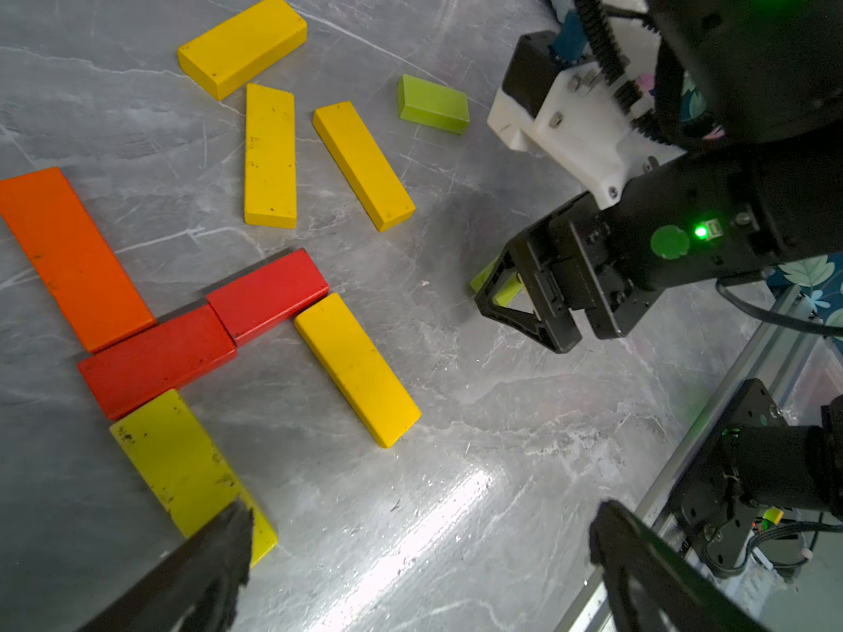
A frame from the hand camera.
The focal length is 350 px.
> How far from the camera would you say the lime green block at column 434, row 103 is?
29.6cm.
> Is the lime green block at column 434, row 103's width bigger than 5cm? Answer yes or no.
No.
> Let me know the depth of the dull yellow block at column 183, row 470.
16.7cm.
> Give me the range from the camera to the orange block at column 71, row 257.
17.2cm.
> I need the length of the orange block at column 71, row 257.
9.0cm.
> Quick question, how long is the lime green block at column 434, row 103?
6.3cm.
